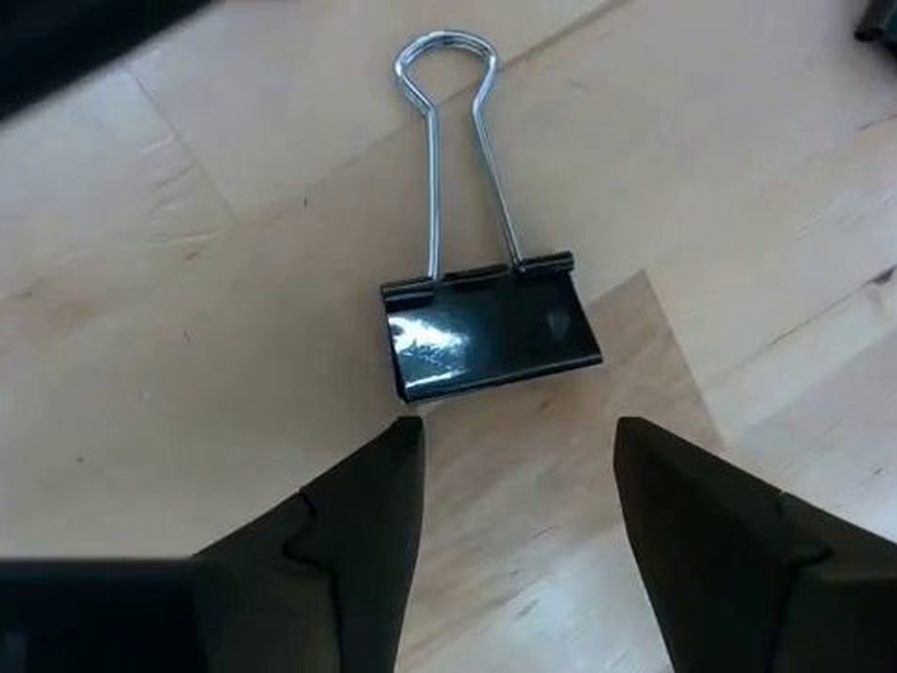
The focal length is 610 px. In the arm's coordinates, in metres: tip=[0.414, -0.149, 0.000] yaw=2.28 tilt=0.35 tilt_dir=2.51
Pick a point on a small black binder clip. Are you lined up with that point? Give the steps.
Small black binder clip: at (490, 337)
Going straight down, the gripper lands at: (517, 440)
Error right in the image: about -0.008 m
Error up in the image: about 0.021 m
Image right, in the arm's axes = (cos(yaw), sin(yaw)) = (cos(2.28), sin(2.28)) = (-0.651, 0.759)
Image up, in the arm's axes = (-sin(yaw), cos(yaw)) = (-0.759, -0.651)
Move = error right * image right + error up * image up = -0.008 * (-0.651, 0.759) + 0.021 * (-0.759, -0.651) = (-0.011, -0.020) m
Target = tip + move = (0.414, -0.149) + (-0.011, -0.020) = (0.403, -0.169) m
Length of the move = sqrt((-0.011)^2 + (-0.020)^2) = 0.023 m
Lined up (within 0.02 m)? 0.023 >= 0.02, so no
